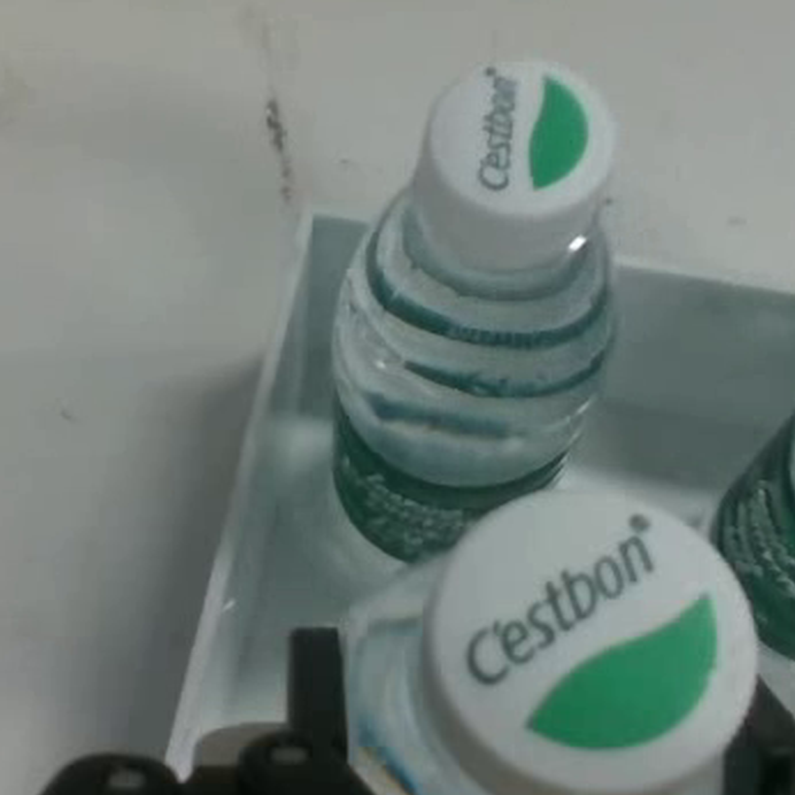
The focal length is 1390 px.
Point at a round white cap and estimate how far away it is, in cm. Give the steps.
Position in the image: (589, 635)
Edge pixels: (423, 654), (754, 654)
Size in pixels = 754 - 423 = 331 px
Actual size ≈ 3.4 cm
Depth = focal length · actual size / size in pixels = 1390 · 3.4 / 331 = 14.3 cm
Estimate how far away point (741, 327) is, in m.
0.37
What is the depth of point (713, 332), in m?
0.37
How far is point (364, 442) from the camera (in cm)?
31.5
